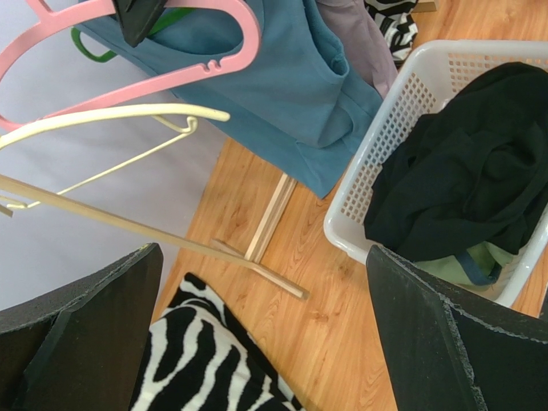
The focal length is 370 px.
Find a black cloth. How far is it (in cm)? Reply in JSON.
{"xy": [464, 183], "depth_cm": 42.7}
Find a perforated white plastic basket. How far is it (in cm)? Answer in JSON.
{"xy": [447, 61], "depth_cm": 56.3}
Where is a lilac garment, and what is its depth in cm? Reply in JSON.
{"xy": [345, 23], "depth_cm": 46.7}
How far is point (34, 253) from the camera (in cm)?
67.8
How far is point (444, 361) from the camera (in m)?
0.085
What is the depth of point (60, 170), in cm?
68.0
